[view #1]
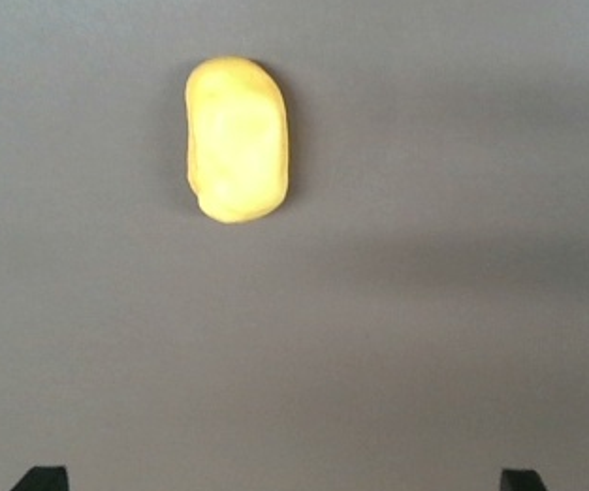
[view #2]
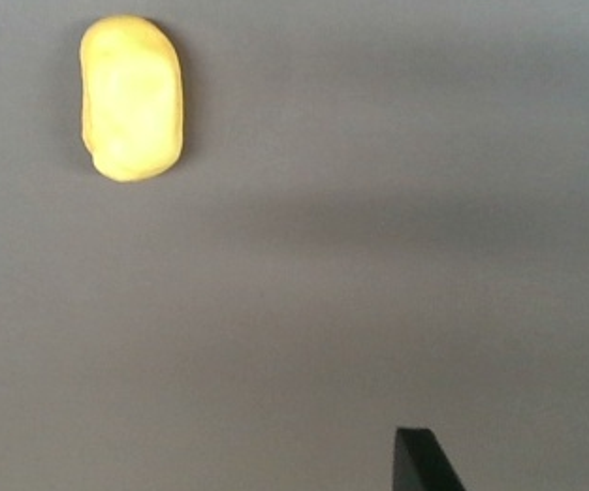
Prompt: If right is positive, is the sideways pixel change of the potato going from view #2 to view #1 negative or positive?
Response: Positive

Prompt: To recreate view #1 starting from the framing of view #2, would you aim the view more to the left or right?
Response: Left

